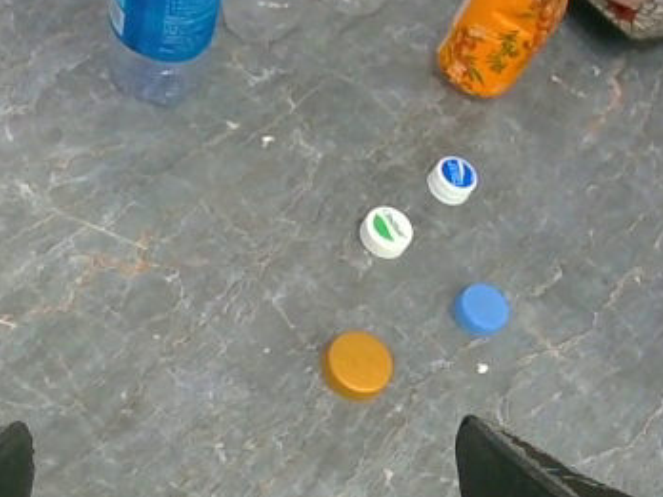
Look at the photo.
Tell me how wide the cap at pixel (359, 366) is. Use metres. 0.039 metres
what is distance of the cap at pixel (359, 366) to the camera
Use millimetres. 424 millimetres
